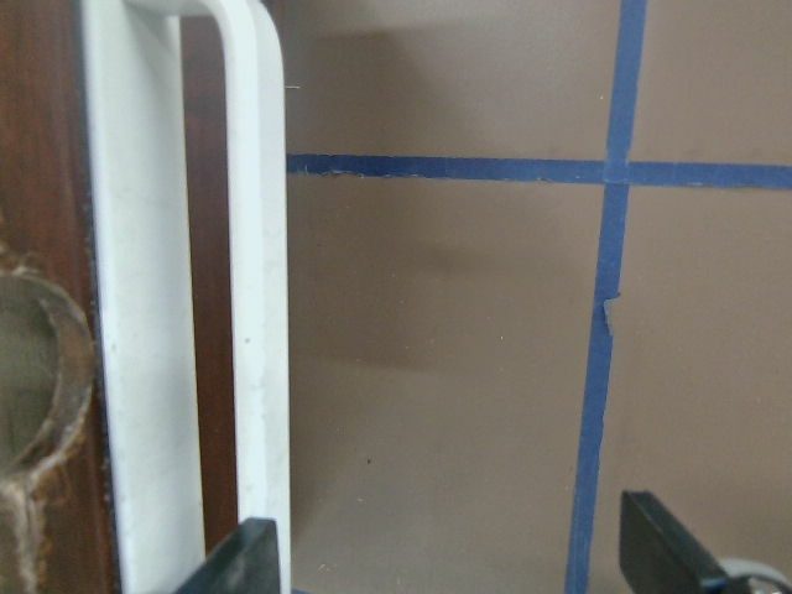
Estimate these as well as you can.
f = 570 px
**Question:** How far left or right should I steer the arm to line up with the handle bar at pixel 254,248? (Unit: centimeters)
**Answer:** left 4.9

**Question:** As viewed from the wrist camera, by how much is the handle bar at pixel 254,248 above or below the gripper's line? (Unit: centimeters)
**Answer:** up 7.3

